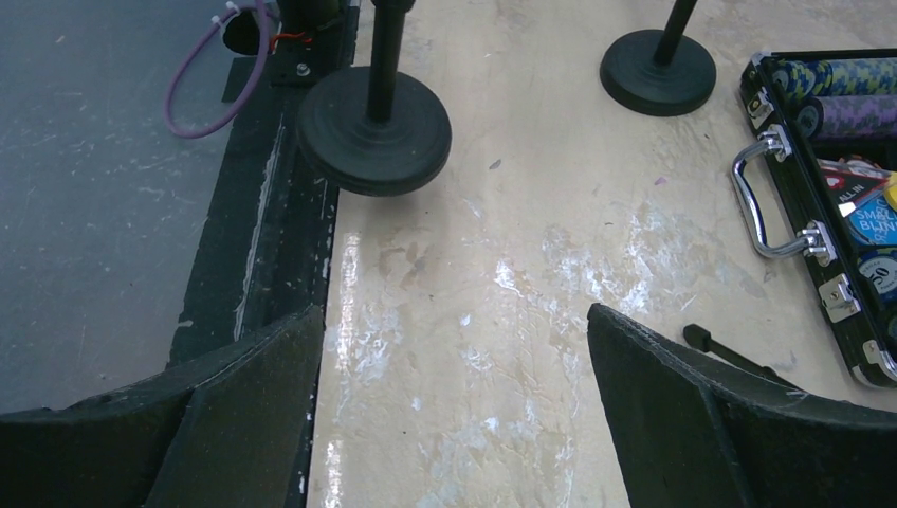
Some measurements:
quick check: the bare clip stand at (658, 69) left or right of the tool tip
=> right
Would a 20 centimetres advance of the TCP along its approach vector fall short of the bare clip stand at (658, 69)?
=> yes
